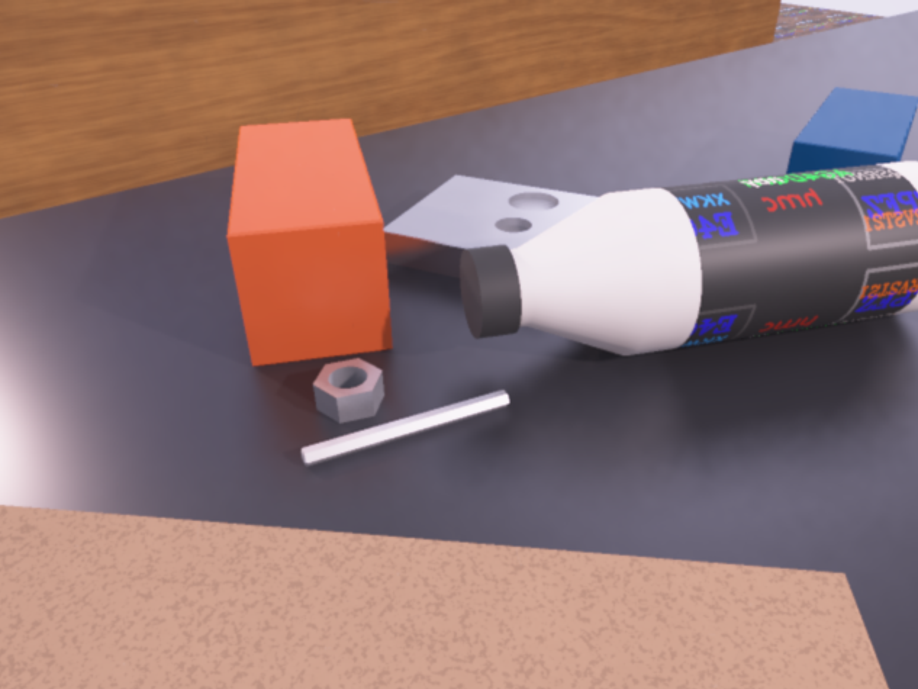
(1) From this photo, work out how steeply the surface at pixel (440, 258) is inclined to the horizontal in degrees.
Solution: 90 degrees
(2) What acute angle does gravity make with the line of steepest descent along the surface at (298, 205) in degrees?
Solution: 90 degrees
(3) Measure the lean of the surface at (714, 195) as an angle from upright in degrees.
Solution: 83 degrees
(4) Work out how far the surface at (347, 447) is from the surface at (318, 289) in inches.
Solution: 2.3 inches
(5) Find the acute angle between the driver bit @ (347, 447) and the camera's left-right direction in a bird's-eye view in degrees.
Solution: 25 degrees
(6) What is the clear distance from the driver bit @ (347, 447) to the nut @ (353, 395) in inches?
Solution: 0.4 inches
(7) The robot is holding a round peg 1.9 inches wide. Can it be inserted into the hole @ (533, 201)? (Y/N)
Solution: N
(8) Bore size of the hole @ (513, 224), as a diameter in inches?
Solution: 0.6 inches
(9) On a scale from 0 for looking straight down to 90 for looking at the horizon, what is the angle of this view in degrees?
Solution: 57 degrees
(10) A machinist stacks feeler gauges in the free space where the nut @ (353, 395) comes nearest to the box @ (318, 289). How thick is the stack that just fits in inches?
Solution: 0.7 inches
